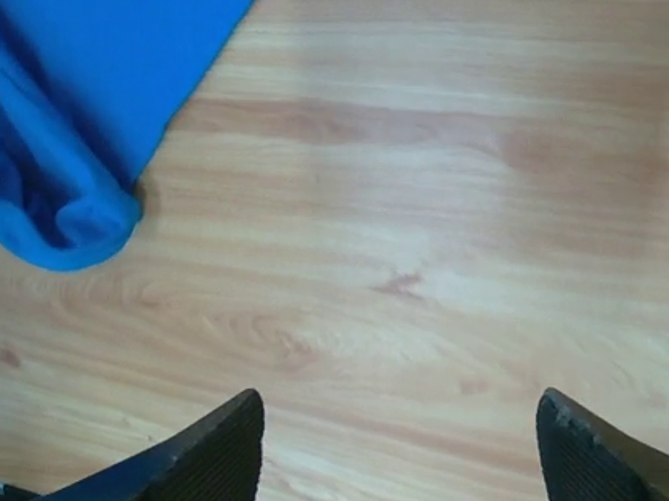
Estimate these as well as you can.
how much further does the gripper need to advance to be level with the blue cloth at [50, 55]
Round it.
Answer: 0.17 metres
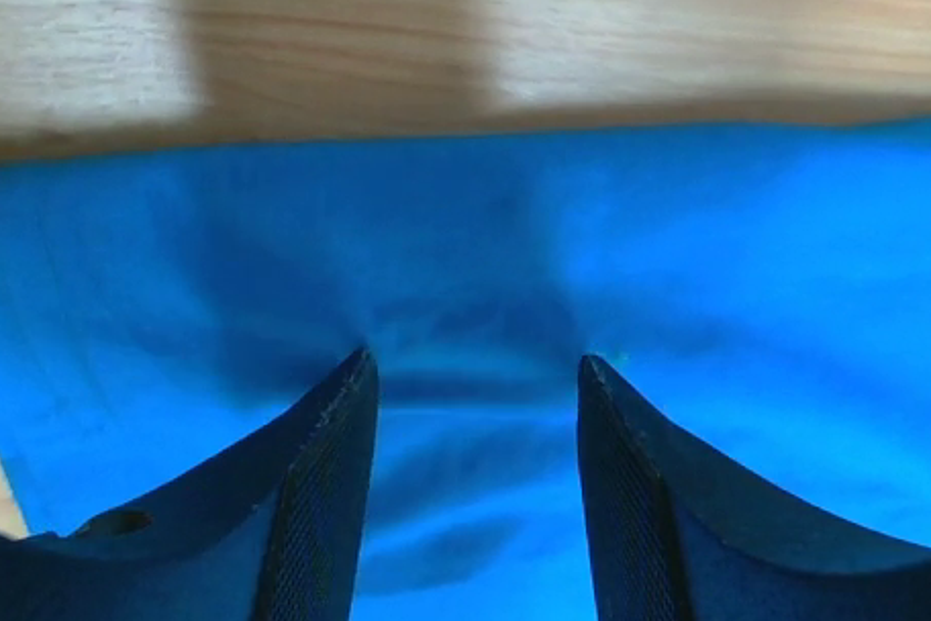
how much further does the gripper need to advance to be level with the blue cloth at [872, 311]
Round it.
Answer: 0.02 metres
